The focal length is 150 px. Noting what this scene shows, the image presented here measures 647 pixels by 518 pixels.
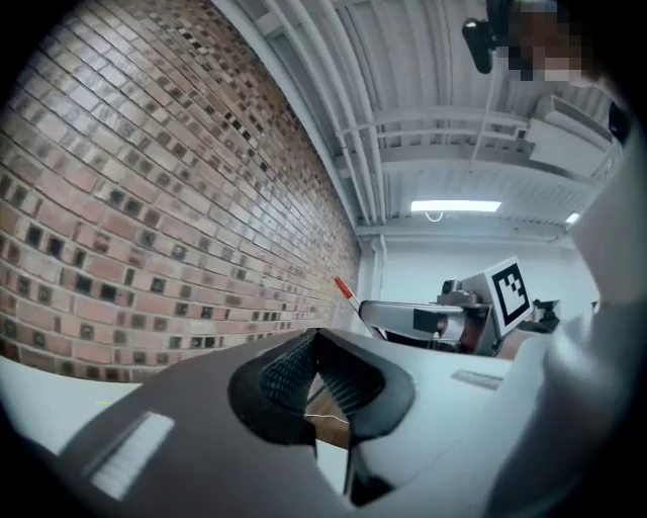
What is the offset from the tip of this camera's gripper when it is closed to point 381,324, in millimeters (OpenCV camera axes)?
(60, 20, 38)

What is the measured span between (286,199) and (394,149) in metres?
1.603

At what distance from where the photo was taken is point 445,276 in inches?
93.08

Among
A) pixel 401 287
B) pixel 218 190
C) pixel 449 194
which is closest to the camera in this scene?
pixel 218 190

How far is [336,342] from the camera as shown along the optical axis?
83 millimetres

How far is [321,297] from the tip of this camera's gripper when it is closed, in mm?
1379

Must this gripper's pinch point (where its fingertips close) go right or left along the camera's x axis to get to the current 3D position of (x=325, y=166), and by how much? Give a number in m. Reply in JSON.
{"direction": "right", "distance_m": 0.064}

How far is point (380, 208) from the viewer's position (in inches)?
84.92

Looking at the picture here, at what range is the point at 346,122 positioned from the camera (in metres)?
1.120

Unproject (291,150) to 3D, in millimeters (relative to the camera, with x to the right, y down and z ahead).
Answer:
(-180, -722, 924)

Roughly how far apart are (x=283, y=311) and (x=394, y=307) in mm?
873

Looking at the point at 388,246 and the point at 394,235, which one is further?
the point at 388,246

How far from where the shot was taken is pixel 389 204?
2604 mm

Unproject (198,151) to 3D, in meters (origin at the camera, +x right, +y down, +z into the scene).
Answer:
(-0.436, -0.381, 0.409)

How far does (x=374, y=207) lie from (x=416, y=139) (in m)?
1.068

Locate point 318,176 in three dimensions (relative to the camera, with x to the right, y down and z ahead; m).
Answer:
(0.009, -0.721, 1.310)

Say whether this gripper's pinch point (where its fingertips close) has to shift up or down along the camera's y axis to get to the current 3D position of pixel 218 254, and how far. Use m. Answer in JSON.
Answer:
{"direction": "up", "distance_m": 0.057}

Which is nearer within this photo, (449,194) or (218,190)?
(218,190)

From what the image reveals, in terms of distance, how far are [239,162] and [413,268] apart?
10.207 ft

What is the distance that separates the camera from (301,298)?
1.104 m

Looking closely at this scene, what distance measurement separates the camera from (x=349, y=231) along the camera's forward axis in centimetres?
229.0

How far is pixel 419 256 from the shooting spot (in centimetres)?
269.1

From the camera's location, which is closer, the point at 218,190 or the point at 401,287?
the point at 218,190

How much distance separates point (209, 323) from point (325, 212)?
1262 mm

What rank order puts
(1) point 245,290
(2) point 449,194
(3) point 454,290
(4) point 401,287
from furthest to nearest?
(4) point 401,287 > (2) point 449,194 > (1) point 245,290 > (3) point 454,290

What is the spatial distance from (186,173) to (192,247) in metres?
0.259

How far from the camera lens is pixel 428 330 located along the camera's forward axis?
0.402 ft
